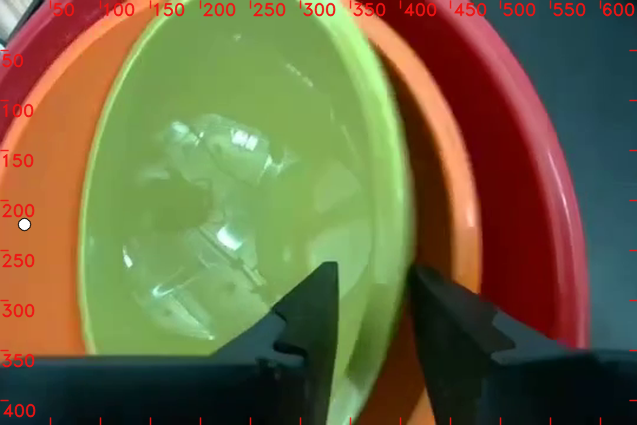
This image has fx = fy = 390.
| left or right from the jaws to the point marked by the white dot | Left |
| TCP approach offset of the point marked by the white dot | 73 mm |
